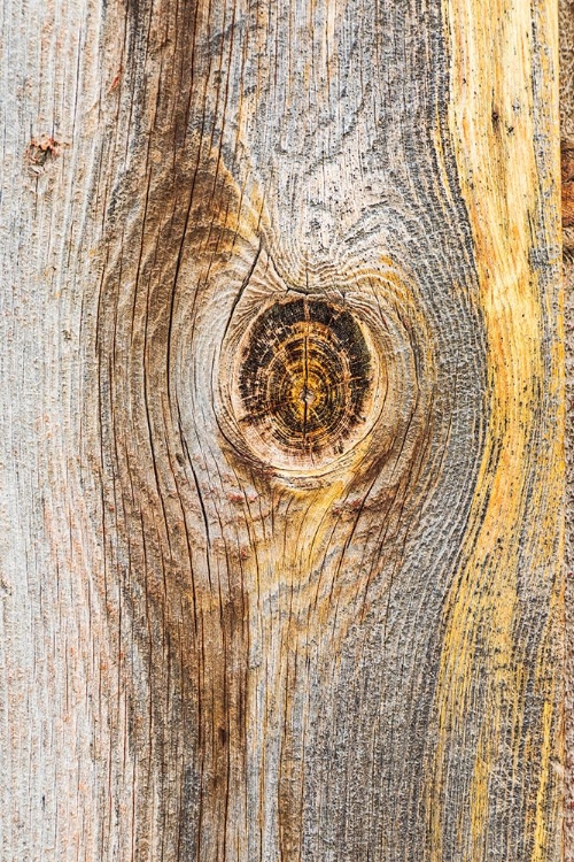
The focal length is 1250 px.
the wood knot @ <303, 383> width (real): 3.4 cm.
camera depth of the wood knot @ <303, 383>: 30.7 cm.
